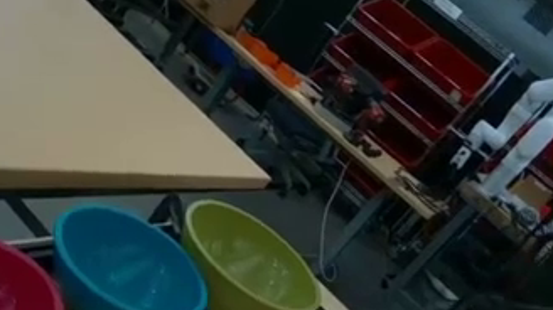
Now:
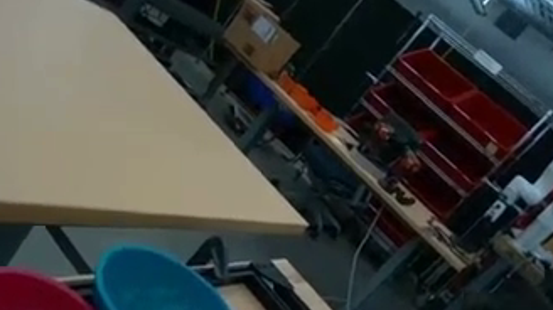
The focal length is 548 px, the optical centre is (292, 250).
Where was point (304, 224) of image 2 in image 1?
[268, 179]
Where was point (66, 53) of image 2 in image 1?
[2, 10]
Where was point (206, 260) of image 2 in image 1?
[165, 216]
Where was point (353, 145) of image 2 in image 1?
[316, 99]
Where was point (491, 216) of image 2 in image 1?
[457, 163]
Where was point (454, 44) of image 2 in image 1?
out of view
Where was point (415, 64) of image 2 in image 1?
[375, 13]
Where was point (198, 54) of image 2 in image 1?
[152, 13]
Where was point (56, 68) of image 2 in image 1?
out of view
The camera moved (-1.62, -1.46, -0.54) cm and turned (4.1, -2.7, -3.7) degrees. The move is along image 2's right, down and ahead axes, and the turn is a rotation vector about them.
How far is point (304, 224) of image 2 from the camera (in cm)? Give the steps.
Match in image 1: (268, 179)
Lens distortion: small
With the camera's turn undone = (268, 179) rotated by (-4.1, 2.7, 3.7) degrees = (297, 218)
Shift in x = 297 - 304 = -7 px, too small to triangulate
Depth ≈ 102.9 cm
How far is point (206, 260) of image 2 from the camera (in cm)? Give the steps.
Match in image 1: (165, 216)
Lens distortion: small
With the camera's turn undone = (165, 216) rotated by (-4.1, 2.7, 3.7) degrees = (193, 248)
Shift in x = 193 - 206 = -13 px
Pixels from centre = 193 - 292 = -99 px
Depth = (focal length · move right - pixels from centre · move ahead) / shift = (548 · (-1.62) - (-99) · (-0.54)) / (-13) = (-887.76 - 53.46) / (-13) = -941.22 / (-13) = 72.4 cm
